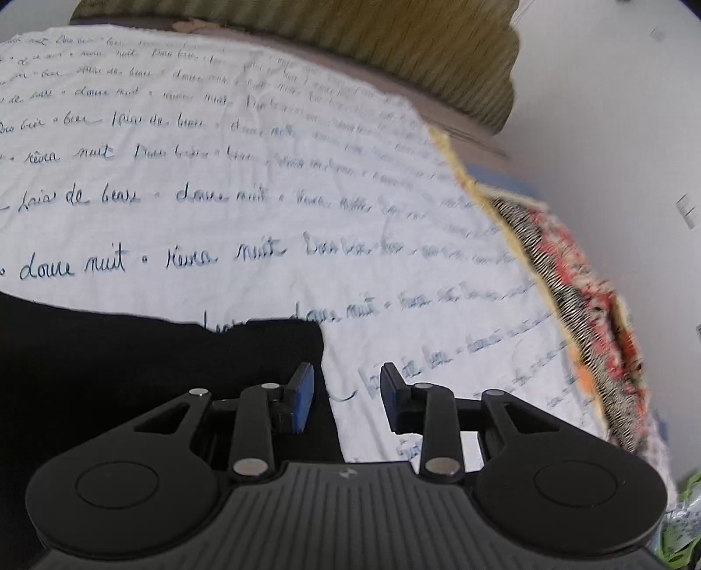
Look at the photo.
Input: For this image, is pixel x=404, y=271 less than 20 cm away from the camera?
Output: No
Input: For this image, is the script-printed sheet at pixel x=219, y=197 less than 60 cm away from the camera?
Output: Yes
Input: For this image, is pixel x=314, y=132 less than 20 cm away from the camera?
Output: No
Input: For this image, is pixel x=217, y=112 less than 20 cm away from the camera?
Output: No
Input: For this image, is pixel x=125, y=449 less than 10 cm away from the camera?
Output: Yes
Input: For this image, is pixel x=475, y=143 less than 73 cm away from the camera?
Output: No
